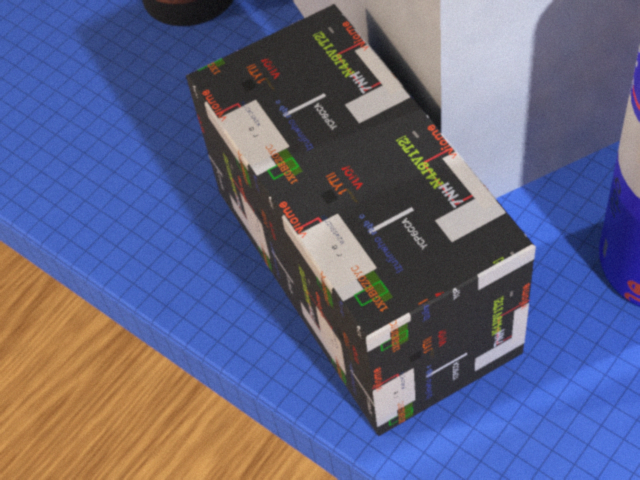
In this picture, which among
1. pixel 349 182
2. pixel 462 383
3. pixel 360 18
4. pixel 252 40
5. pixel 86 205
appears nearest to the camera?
pixel 349 182

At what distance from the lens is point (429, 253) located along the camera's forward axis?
36.8cm

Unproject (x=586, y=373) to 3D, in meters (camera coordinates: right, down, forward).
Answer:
(0.098, 0.049, 0.423)

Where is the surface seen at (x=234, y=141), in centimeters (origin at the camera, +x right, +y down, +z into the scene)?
(-3.0, -3.4, 40.0)

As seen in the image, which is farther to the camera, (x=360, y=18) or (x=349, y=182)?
(x=360, y=18)

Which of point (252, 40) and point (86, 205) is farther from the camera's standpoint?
point (252, 40)

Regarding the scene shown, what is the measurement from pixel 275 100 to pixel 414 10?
0.194ft

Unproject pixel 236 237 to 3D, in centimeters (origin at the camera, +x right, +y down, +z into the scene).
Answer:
(-3.4, -0.1, 47.0)

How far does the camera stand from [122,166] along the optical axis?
1.625 feet

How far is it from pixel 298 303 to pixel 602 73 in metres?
0.14

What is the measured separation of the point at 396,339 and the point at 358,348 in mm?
14

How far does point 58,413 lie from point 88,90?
0.97m

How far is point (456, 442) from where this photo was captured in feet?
1.35

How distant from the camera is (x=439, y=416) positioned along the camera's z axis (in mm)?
419

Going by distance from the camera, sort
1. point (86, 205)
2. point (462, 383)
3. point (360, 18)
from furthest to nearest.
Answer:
point (86, 205), point (360, 18), point (462, 383)

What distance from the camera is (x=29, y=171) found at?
49.8 cm

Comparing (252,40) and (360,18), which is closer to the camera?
(360,18)

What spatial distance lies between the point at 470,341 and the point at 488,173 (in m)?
0.08

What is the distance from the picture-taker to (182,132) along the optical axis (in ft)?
1.65

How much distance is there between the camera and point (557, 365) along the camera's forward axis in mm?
425

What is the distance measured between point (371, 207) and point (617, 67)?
0.12 metres

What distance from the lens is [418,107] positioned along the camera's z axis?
0.40m

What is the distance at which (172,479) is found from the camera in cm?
136.0
